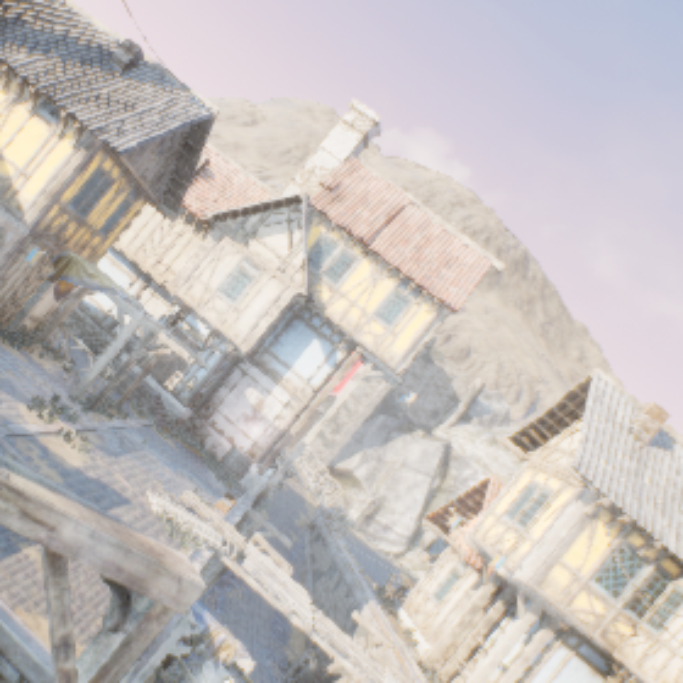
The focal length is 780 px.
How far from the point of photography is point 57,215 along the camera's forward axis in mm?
19526

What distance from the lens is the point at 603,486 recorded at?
71.7 ft

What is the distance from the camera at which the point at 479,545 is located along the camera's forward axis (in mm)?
24612

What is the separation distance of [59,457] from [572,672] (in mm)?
15176

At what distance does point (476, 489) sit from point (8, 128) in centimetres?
2046

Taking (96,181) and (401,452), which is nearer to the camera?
(96,181)

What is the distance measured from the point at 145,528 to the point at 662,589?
14028 mm

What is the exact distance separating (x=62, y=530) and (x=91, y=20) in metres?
22.2

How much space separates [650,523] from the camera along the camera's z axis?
22.1 meters

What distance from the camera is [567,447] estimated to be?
24.6 meters

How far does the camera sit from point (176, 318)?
27806mm

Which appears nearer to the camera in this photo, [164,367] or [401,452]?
[164,367]

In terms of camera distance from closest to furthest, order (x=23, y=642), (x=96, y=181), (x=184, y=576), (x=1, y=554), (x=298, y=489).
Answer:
1. (x=184, y=576)
2. (x=23, y=642)
3. (x=1, y=554)
4. (x=96, y=181)
5. (x=298, y=489)

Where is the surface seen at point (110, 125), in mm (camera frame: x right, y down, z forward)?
(-5876, -5506, 18782)

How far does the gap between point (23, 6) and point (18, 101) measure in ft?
12.6

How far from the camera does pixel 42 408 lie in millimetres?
17372

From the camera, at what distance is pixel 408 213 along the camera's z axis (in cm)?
3168

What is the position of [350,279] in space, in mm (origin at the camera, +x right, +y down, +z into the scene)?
(94, -2409, 29735)

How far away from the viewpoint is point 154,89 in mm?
21021

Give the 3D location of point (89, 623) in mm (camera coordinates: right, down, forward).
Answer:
(-3386, 3720, 10115)

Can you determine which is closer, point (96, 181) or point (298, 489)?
point (96, 181)

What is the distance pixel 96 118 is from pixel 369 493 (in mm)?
49640

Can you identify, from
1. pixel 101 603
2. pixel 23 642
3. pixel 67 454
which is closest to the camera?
pixel 23 642
